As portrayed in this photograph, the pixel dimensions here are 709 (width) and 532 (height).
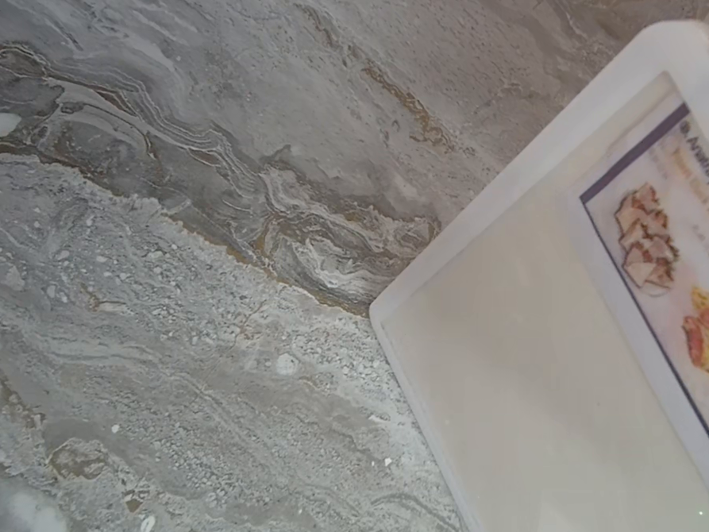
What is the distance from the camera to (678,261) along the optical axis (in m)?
0.122

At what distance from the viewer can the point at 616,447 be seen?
0.161 metres

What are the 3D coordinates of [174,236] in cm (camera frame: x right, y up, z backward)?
(-8.5, 1.4, -30.7)

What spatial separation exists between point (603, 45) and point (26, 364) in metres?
0.374

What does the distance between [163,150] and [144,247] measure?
0.050 m

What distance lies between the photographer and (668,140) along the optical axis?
116 millimetres

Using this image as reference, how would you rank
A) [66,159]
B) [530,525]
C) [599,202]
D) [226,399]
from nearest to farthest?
[599,202] → [530,525] → [226,399] → [66,159]

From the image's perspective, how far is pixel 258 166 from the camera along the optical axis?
0.318 meters

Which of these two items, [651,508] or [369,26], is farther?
[369,26]

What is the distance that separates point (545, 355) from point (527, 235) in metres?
0.042

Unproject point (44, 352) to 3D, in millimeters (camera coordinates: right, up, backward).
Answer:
(-133, -37, -292)

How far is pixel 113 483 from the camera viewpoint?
0.278 m

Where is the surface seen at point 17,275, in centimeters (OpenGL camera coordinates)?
(-14.8, -0.4, -30.0)

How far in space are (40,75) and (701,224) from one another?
1.069 feet

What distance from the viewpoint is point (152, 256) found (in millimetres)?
304

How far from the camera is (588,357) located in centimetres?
16.2

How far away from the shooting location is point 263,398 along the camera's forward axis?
11.34 inches

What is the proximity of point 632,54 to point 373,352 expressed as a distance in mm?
207

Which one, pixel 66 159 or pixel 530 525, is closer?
pixel 530 525

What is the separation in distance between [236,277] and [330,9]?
0.540 ft

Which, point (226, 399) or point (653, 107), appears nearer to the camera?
point (653, 107)

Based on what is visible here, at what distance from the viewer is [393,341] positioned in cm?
27.3

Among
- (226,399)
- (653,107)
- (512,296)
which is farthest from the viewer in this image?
(226,399)
